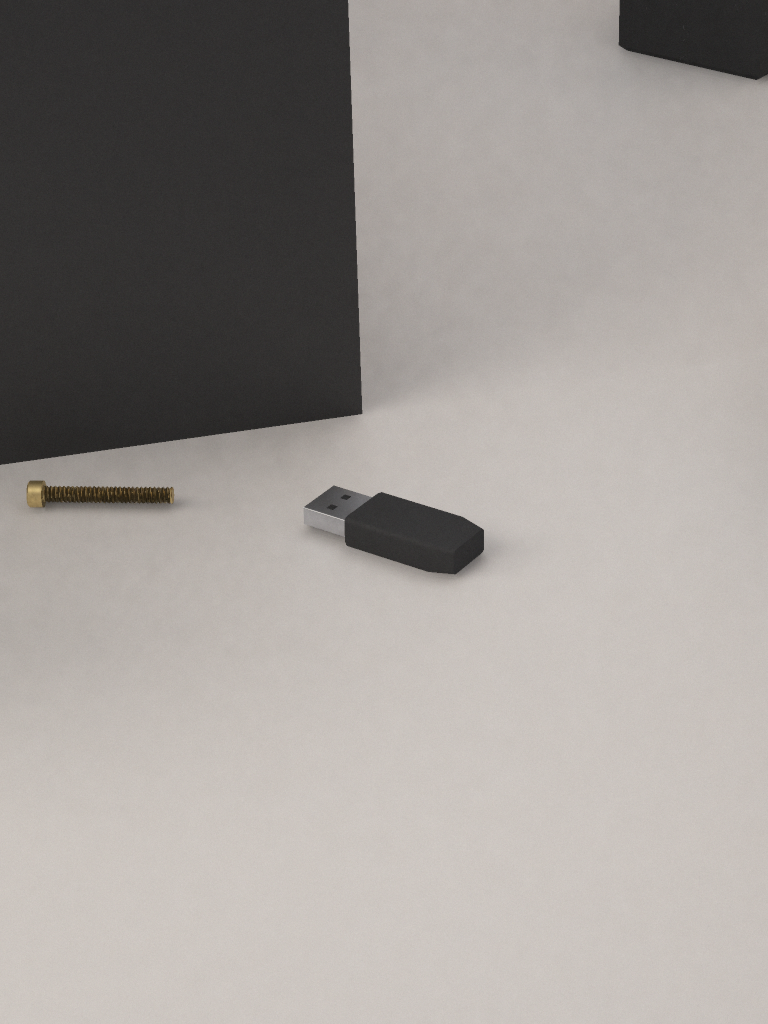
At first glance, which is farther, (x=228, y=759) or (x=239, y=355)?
(x=239, y=355)

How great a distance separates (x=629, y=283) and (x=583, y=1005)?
0.959 ft

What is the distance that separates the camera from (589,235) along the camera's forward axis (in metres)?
0.717

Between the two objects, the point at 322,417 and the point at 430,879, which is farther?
the point at 322,417

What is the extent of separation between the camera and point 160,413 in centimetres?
61.3

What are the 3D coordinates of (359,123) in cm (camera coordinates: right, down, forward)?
(-0.8, -11.9, 79.6)

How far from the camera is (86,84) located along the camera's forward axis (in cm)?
57.0

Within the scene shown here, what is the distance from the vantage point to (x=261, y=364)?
0.613m

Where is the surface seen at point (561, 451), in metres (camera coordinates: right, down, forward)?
(0.042, -0.014, 0.607)

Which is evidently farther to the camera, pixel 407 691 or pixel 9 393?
pixel 9 393

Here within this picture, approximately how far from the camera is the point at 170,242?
59.3cm

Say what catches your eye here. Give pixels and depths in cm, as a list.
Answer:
- plug [397,529]: 56.2 cm

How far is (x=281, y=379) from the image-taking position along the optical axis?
61.7cm

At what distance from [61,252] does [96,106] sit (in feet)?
0.116

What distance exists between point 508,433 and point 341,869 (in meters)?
0.172

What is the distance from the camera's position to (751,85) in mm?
816

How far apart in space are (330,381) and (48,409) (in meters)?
0.068

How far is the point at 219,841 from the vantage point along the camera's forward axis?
47.8cm
